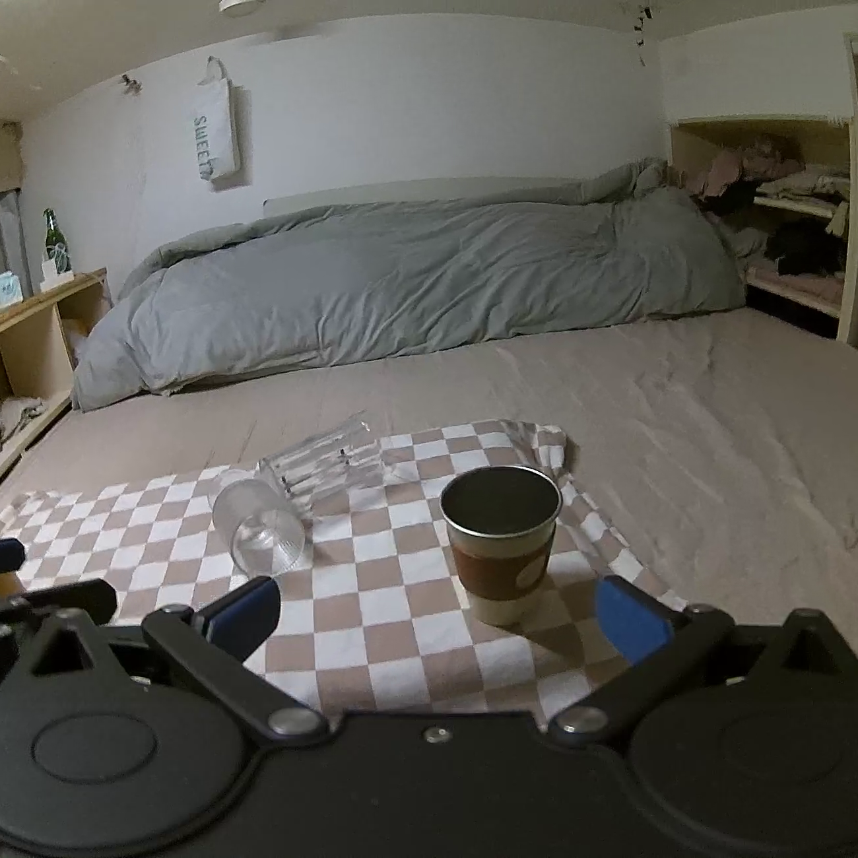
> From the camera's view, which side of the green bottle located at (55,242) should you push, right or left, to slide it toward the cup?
left
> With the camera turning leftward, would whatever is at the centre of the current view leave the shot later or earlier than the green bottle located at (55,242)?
earlier
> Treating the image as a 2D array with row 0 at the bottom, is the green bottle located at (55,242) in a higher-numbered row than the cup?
yes
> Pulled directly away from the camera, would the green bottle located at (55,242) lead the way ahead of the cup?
yes
